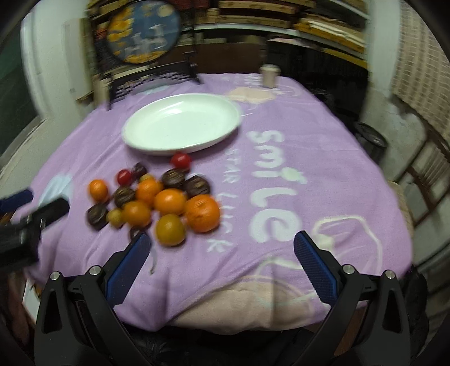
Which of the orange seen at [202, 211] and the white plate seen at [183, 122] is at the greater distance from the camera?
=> the white plate
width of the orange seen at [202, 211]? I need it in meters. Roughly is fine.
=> around 0.04 meters
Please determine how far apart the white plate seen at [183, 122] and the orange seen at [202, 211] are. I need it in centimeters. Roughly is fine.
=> around 26 centimeters
